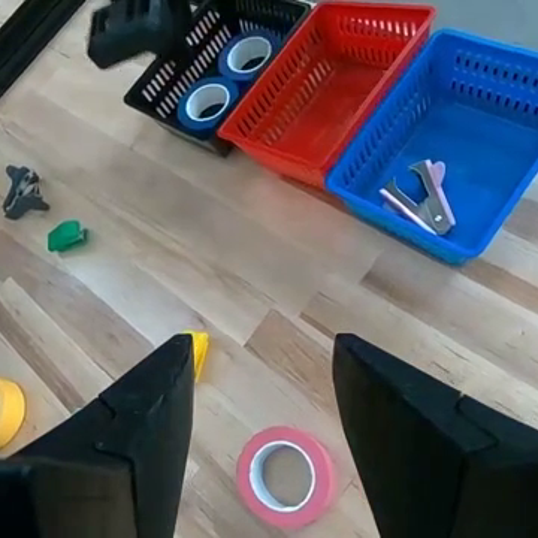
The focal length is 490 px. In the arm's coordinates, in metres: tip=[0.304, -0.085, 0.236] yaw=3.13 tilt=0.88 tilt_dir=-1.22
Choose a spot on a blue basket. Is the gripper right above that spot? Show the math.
Blue basket: at (513, 90)
Spot straight below the gripper: (391, 449)
Offset right in the picture: about 0.121 m
Offset up in the picture: about 0.238 m
Picture right, in the arm's axes = (cos(yaw), sin(yaw)) = (cos(3.13), sin(3.13)) = (-1.000, 0.012)
Picture up, in the arm's axes = (-sin(yaw), cos(yaw)) = (-0.012, -1.000)
Move = offset right * picture right + offset up * picture up = 0.121 * (-1.000, 0.012) + 0.238 * (-0.012, -1.000) = (-0.124, -0.237) m
Goal = tip + move = (0.304, -0.085) + (-0.124, -0.237) = (0.180, -0.322) m
Distance to move = sqrt((-0.124)^2 + (-0.237)^2) = 0.267 m
Lined up (within 0.02 m)? 0.267 >= 0.02, so no
